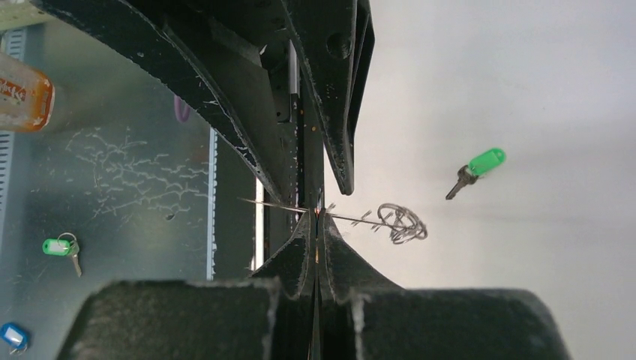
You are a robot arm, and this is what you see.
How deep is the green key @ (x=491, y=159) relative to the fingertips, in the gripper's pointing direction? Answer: Looks like 19.8 centimetres.
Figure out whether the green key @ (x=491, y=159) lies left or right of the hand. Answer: right
